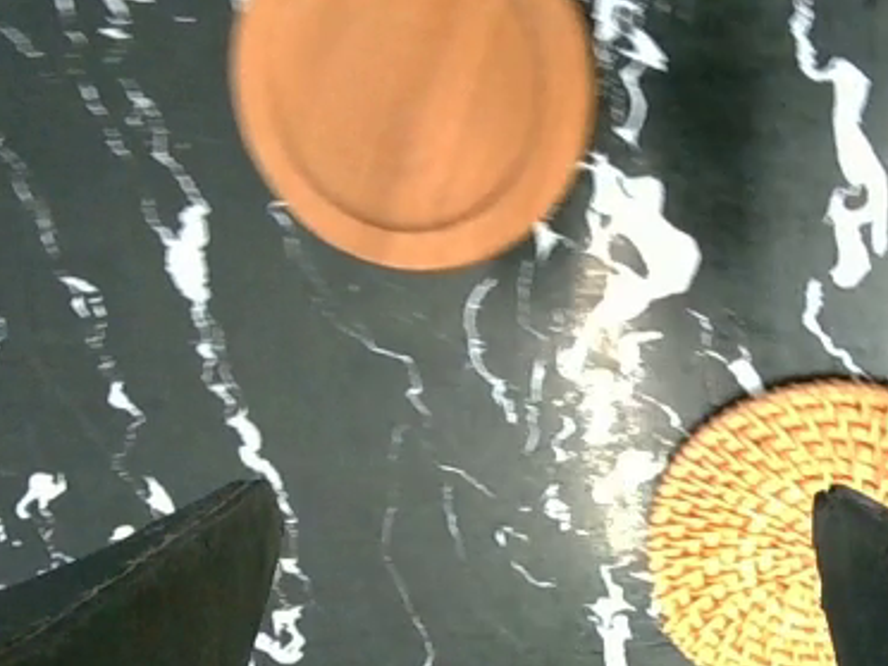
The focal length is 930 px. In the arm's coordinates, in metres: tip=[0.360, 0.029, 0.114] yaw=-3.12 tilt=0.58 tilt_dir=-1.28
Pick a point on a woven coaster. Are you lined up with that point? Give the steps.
Woven coaster: pixel (729, 531)
Going straight down, the gripper lands at: (610, 341)
Gap right in the picture ~ 0.034 m
Gap up in the picture ~ -0.049 m
Picture right, in the arm's axes = (cos(yaw), sin(yaw)) = (cos(-3.12), sin(-3.12)) = (-1.000, -0.022)
Picture up, in the arm's axes = (-sin(yaw), cos(yaw)) = (0.022, -1.000)
Move = gap right * picture right + gap up * picture up = 0.034 * (-1.000, -0.022) + (-0.049) * (0.022, -1.000) = (-0.035, 0.048) m
Target = tip + move = (0.360, 0.029) + (-0.035, 0.048) = (0.325, 0.077) m
Distance to move = sqrt((-0.035)**2 + 0.048**2) = 0.059 m
Lined up (within 0.02 m)? 0.059 >= 0.02, so no
